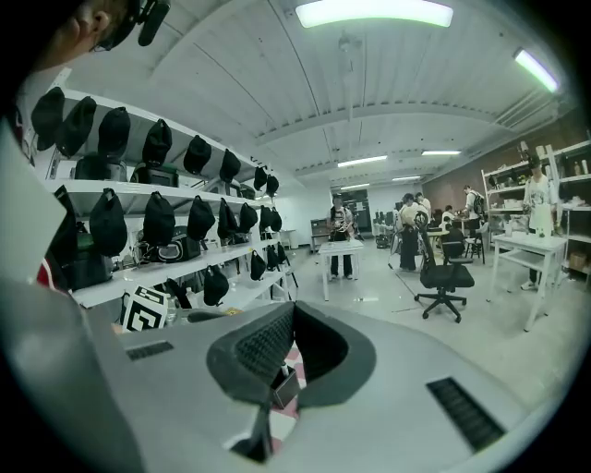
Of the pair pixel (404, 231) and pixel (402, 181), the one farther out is pixel (402, 181).
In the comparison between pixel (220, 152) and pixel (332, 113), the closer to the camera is pixel (220, 152).
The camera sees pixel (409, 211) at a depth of 6.6 ft.
